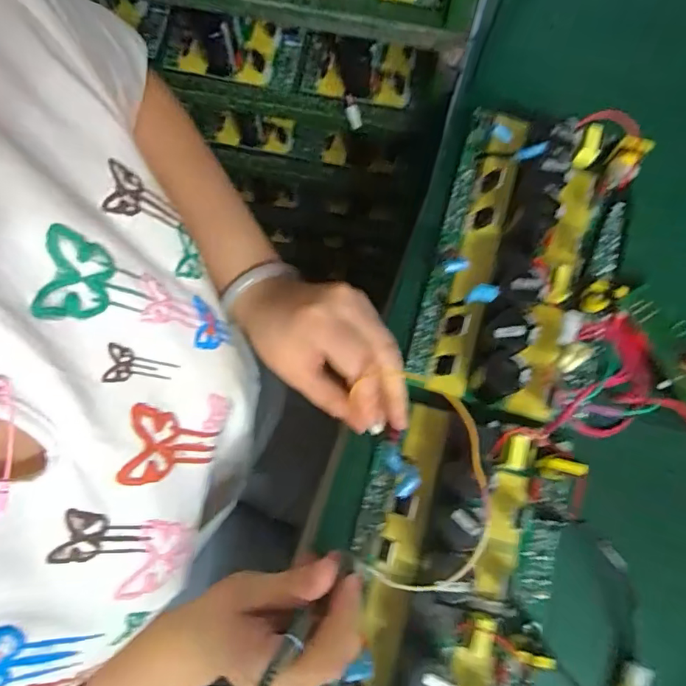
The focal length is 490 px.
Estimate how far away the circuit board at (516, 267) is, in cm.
37.3
